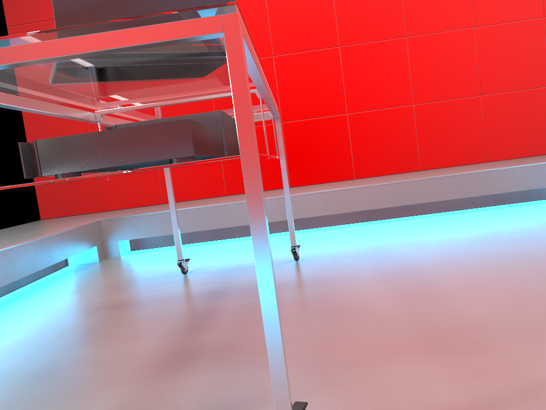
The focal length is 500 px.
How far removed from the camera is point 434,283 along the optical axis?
5.37 ft

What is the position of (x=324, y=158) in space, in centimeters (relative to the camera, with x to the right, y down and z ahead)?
(39, -36, 383)

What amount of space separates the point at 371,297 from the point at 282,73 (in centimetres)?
256

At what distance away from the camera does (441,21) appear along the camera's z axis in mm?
3703

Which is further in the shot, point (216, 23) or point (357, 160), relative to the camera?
point (357, 160)

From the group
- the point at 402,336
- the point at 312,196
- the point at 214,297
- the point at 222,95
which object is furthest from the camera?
the point at 312,196

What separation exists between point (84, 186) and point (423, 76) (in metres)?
2.74

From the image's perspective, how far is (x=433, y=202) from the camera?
323 centimetres

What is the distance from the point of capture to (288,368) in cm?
112

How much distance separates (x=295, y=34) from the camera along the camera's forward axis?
376cm

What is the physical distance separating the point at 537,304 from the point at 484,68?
2851 millimetres

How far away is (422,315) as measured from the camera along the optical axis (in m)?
1.36

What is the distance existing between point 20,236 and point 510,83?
3435 millimetres

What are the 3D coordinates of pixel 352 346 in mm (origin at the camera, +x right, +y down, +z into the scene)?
(190, 340, 1201)

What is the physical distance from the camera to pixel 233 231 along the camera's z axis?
331cm

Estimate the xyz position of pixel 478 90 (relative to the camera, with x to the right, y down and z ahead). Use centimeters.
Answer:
(153, -85, 373)

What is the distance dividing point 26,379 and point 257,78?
3.10 feet

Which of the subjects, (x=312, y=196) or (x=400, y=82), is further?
(x=400, y=82)

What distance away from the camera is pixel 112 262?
2979 millimetres

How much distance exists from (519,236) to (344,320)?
1.20 metres

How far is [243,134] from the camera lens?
2.35 ft

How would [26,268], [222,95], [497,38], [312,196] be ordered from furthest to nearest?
[497,38] → [312,196] → [26,268] → [222,95]

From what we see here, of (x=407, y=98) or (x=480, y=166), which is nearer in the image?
(x=480, y=166)
